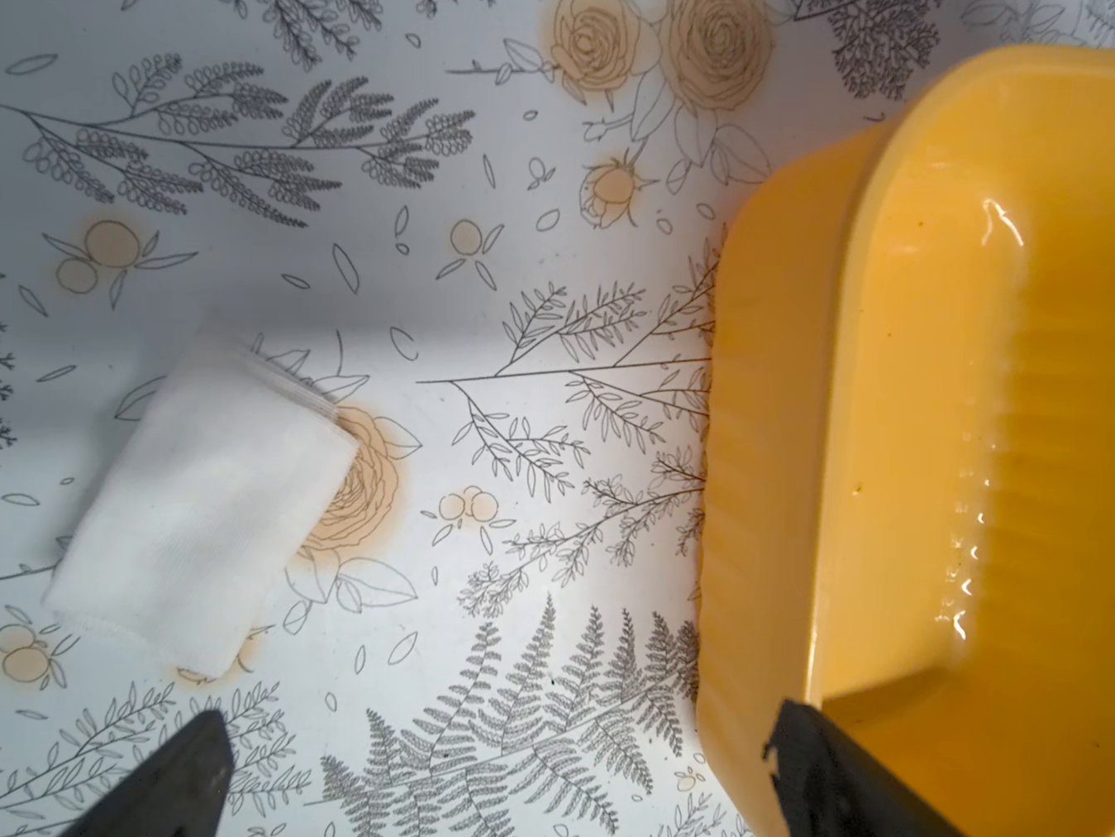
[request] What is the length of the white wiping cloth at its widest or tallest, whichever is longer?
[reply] 7.8cm
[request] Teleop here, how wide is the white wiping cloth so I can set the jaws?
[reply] 5.1cm
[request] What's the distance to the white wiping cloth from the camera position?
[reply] 15.0cm
